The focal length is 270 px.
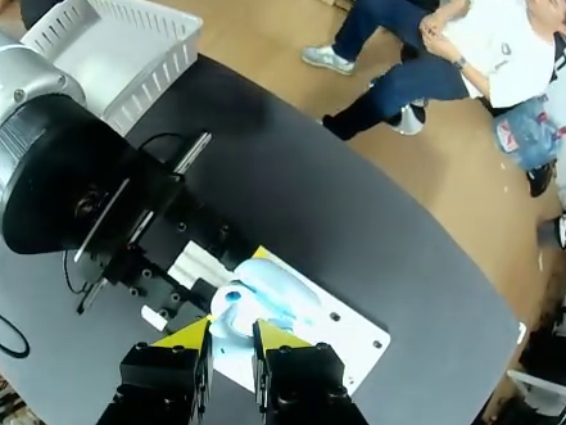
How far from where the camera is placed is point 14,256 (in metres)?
0.26

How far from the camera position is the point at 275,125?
36.2cm

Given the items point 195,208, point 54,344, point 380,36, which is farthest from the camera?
point 380,36

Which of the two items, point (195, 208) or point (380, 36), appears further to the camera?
point (380, 36)

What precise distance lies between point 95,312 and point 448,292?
0.52 meters

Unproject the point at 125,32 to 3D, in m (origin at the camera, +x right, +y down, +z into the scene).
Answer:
(-0.272, -0.341, 0.356)

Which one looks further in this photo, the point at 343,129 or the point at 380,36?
the point at 380,36

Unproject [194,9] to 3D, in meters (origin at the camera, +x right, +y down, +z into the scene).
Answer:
(-0.483, -1.268, 1.268)

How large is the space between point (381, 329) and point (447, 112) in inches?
63.45

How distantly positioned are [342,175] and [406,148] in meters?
1.12

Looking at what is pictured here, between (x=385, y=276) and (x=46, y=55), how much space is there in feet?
2.35

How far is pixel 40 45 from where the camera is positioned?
0.28 metres

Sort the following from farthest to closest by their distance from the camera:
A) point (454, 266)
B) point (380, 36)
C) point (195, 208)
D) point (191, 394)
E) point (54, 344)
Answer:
point (380, 36)
point (454, 266)
point (54, 344)
point (195, 208)
point (191, 394)

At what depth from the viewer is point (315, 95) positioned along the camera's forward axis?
1.27 m

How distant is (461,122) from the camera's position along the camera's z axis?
140.9 centimetres

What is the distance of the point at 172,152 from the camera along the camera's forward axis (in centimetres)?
33.5

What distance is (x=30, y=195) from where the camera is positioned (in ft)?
0.22

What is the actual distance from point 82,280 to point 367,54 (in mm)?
1712

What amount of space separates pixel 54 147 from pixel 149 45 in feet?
1.35

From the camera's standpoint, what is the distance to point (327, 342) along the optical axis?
0.32 m

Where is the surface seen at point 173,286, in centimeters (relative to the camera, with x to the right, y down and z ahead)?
(-5.9, 4.1, 13.6)

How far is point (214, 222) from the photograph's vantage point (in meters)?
0.14

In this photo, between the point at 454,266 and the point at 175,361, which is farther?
the point at 454,266
